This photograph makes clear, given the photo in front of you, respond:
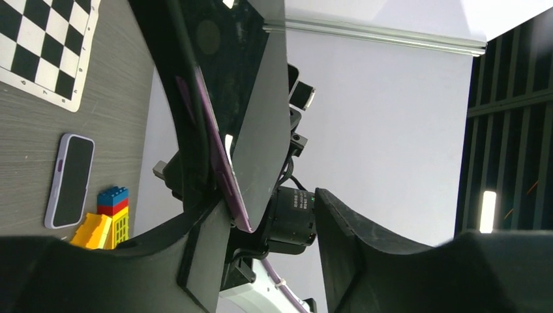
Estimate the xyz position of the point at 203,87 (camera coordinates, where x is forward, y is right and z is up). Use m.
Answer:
(0.080, -0.021, 0.020)

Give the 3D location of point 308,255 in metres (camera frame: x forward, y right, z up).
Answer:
(0.815, 0.092, -0.286)

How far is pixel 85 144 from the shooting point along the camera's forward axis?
19.16 inches

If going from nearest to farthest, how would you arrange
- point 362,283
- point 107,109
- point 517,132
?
point 362,283
point 107,109
point 517,132

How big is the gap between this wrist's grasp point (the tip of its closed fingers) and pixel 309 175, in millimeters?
677

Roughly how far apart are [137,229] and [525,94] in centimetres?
245.2

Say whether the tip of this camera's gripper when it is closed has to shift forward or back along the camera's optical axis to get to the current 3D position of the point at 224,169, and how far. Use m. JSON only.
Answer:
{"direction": "back", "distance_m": 0.042}

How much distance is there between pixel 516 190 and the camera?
189.5cm

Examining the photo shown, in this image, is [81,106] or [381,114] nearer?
[81,106]

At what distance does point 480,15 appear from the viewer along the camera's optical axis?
0.689 meters

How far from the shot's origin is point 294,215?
273mm

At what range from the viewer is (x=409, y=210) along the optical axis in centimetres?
83.8

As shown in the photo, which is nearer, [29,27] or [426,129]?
[29,27]

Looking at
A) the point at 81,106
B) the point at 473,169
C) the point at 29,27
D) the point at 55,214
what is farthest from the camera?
the point at 473,169

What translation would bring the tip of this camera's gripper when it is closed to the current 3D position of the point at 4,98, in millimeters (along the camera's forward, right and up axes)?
(191, -329, 90)

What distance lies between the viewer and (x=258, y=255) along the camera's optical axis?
301 millimetres

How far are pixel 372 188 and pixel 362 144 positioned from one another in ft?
0.433

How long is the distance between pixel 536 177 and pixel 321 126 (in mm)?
1907

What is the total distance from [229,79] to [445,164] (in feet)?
3.017

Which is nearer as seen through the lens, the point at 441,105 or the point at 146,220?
the point at 146,220

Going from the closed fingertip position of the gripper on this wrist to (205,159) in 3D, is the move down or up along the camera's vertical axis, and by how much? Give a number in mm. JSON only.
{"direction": "up", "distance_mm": 18}

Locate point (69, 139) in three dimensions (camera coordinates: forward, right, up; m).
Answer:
(0.443, -0.329, 0.029)

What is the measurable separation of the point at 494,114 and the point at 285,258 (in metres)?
2.207

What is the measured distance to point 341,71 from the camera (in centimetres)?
82.2

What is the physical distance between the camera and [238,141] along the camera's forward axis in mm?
109

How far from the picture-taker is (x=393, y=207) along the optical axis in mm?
834

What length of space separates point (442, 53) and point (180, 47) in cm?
97.5
